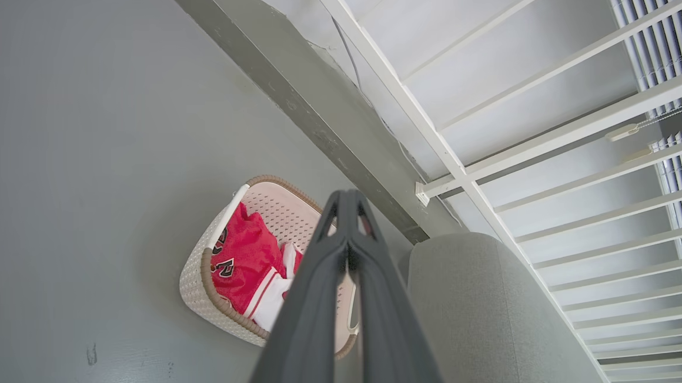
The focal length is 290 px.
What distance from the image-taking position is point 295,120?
0.78 m

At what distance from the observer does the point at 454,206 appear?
128.7cm

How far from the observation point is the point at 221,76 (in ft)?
2.14

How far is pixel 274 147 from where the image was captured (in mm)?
692

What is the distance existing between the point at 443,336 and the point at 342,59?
869 mm

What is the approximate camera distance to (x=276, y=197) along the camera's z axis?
499mm

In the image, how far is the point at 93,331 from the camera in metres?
0.34

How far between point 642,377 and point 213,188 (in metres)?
2.16

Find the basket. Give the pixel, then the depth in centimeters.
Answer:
(196, 281), 35.4 centimeters

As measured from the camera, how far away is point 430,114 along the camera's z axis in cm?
108.8

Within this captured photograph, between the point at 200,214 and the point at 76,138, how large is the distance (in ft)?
0.69

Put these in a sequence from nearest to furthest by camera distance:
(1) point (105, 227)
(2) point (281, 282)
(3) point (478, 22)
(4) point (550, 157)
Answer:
1. (1) point (105, 227)
2. (2) point (281, 282)
3. (3) point (478, 22)
4. (4) point (550, 157)

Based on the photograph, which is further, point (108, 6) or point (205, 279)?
point (108, 6)

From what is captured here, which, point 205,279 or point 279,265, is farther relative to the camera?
point 279,265

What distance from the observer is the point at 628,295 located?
3.721ft

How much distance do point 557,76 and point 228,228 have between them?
1080 mm

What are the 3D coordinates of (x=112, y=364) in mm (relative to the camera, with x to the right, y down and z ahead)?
(-284, 217, 340)

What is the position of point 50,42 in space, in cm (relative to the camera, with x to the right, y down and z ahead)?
(-45.8, -23.5, 40.9)
